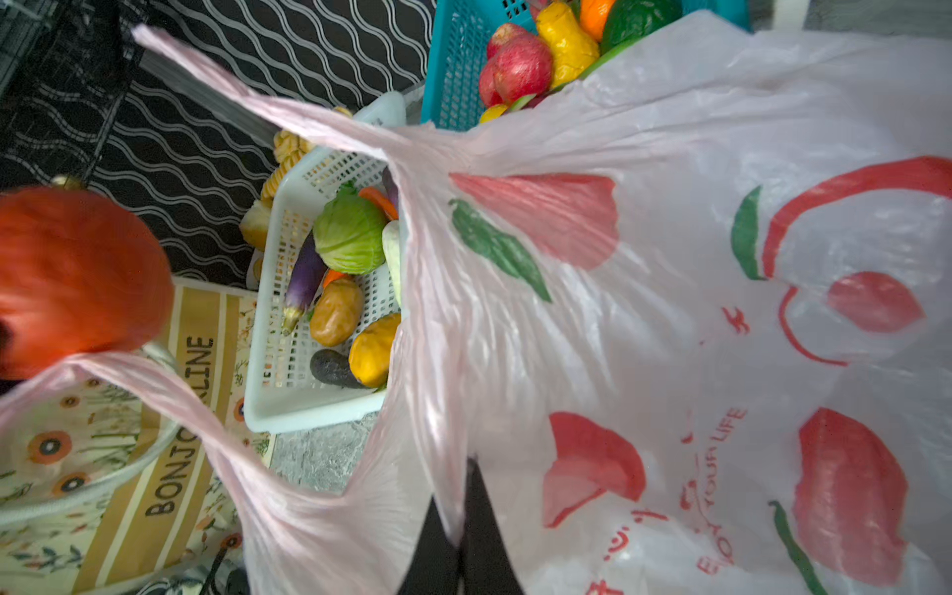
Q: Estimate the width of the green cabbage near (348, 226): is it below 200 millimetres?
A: yes
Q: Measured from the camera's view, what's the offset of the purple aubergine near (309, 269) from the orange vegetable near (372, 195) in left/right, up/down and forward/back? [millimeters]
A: 87 to the left, 99 down and 4 back
